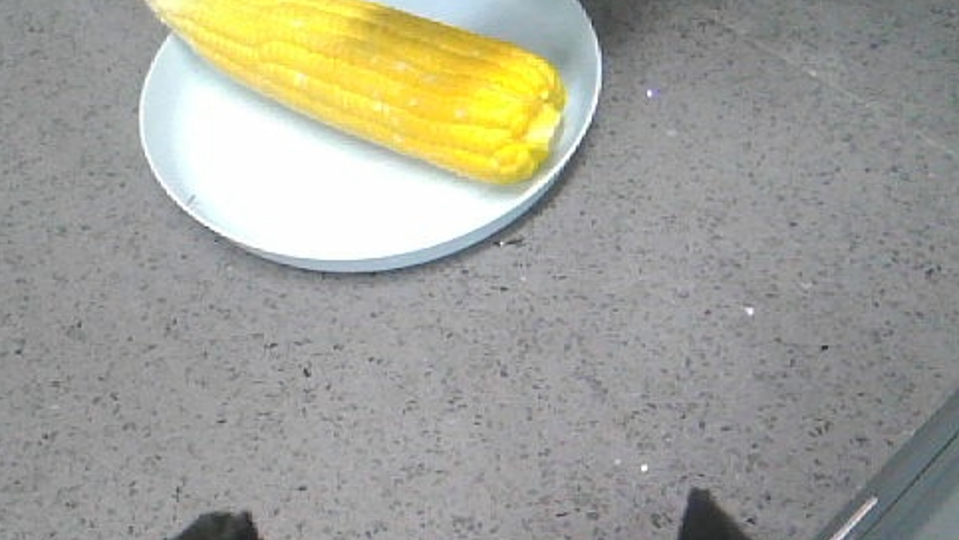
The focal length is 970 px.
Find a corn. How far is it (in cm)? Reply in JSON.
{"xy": [461, 100], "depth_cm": 34.5}
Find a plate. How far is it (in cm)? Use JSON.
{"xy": [312, 197], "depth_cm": 37.8}
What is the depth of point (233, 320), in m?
0.355
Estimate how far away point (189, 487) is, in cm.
32.0
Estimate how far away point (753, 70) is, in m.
0.399
